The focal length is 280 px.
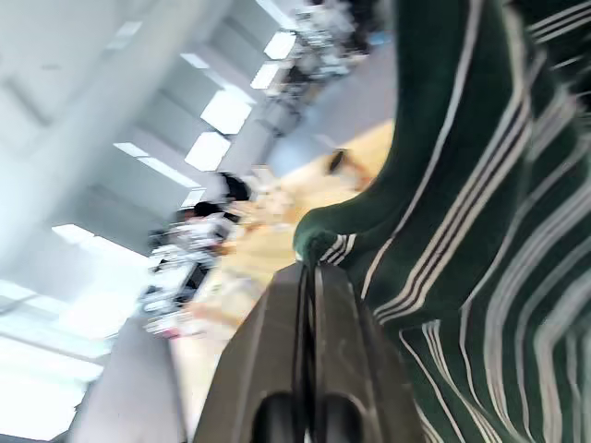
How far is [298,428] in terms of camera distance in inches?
2.19

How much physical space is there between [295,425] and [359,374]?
1.6 centimetres

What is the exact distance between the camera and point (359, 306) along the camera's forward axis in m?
0.070

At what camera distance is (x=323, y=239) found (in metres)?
0.093

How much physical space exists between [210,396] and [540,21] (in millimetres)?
210

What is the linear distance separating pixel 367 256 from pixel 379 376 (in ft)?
0.179

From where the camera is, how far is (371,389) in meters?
0.055

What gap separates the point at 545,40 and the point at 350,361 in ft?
0.610

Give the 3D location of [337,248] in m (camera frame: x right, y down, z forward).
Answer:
(0.012, 0.003, 0.098)

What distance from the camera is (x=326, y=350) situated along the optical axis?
2.37 inches

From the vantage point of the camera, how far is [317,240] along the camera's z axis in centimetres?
9.2

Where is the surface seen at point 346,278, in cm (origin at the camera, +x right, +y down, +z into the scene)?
(1.3, 1.1, 7.9)

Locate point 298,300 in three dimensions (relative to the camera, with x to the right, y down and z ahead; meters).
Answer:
(-0.001, 0.015, 0.071)

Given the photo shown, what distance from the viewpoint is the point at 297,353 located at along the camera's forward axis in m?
0.060

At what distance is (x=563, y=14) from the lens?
0.445ft

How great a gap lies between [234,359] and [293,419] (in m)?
0.017

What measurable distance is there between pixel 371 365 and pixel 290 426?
0.020 metres

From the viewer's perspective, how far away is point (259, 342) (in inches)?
2.43
